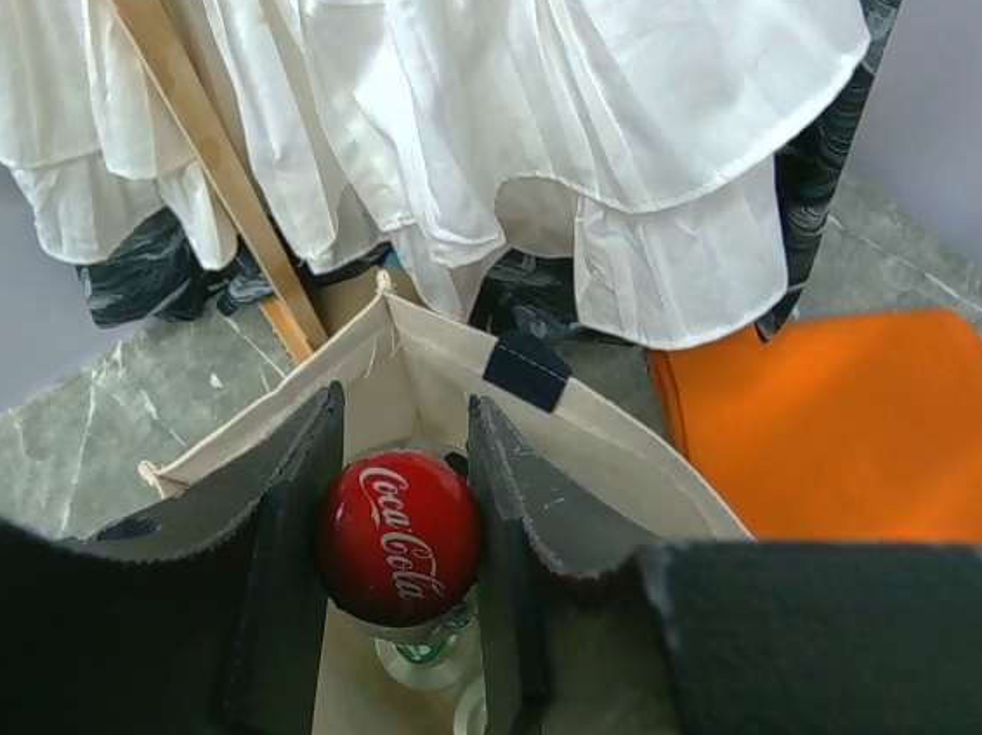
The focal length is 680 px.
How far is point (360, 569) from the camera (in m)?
0.106
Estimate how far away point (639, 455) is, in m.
0.306
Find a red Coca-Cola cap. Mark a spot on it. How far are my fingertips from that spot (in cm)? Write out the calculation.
Where the fingertips would meet: pixel (409, 407), depth ≈ 14.9 cm
Red Coca-Cola cap: pixel (399, 536), depth ≈ 10.6 cm
Forward = object depth - fingertip depth = 10.6 - 14.9 = -4.3 cm
Right of the fingertips ≈ 0.0 cm
Down from the fingertips ≈ 1.5 cm
Distance = sqrt(forward^2 + right^2 + down^2) = sqrt((-4.3)^2 + 0.0^2 + 1.5^2) = 4.6 cm
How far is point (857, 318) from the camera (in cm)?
55.2
